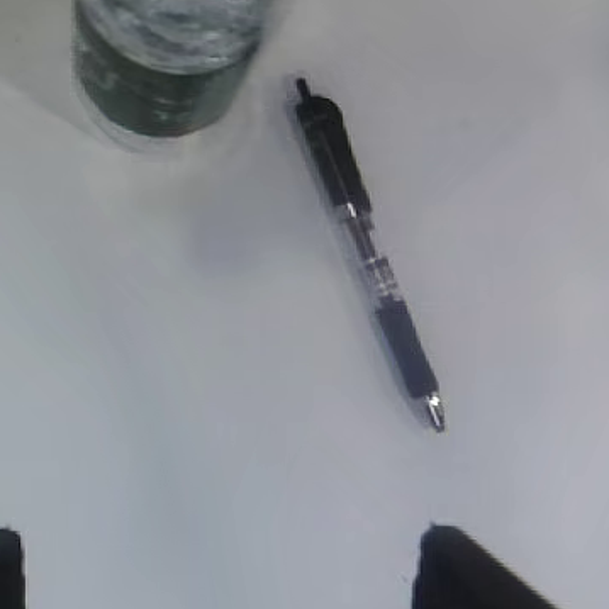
Question: After rotating the frame by 180°, which direction from the pen seen at <319, 116>, right or left, would you look to find the bottle seen at <162, 55>?
Answer: Right.

Question: If the bottle seen at <162, 55> and the pen seen at <319, 116> were packed into a tray keeping their left-to-right order from the photo, which end would the pen seen at <319, 116> go in, right or left?
Answer: Right.

